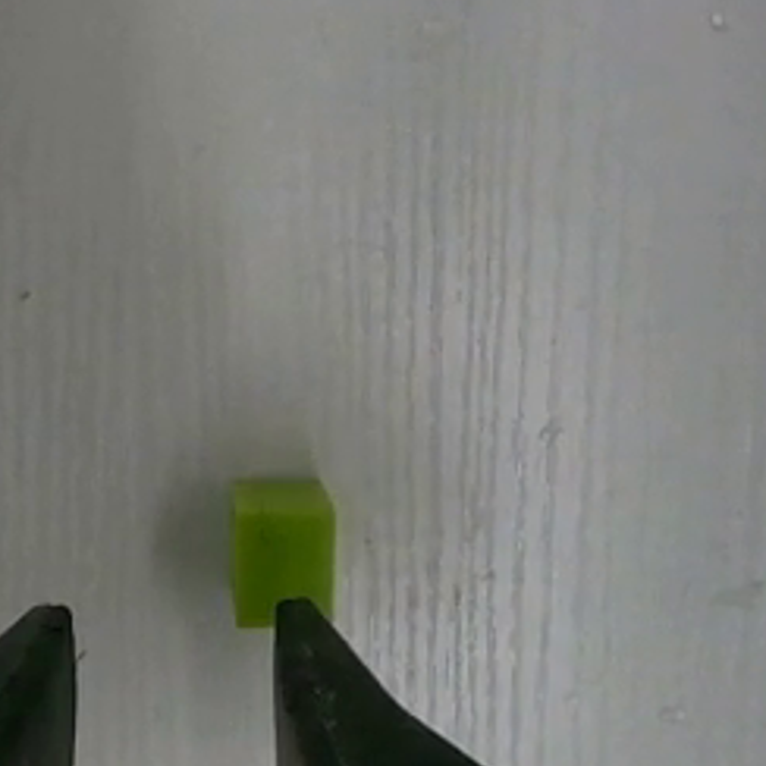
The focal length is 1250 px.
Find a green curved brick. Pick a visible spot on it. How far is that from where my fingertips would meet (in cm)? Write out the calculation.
Where the fingertips would meet: at (173, 634), depth ≈ 14.9 cm
Green curved brick: at (284, 519), depth ≈ 16.8 cm
Ahead = object depth − fingertip depth = 16.8 − 14.9 = 1.9 cm
Right of the fingertips ≈ 1.4 cm
Down from the fingertips ≈ -1.3 cm
Straight-line distance = √(ahead² + right² + down²) = √(1.9² + 1.4² + (-1.3)²) = 2.7 cm
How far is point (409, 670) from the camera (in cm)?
18.3
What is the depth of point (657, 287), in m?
0.17
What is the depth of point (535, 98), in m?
0.16
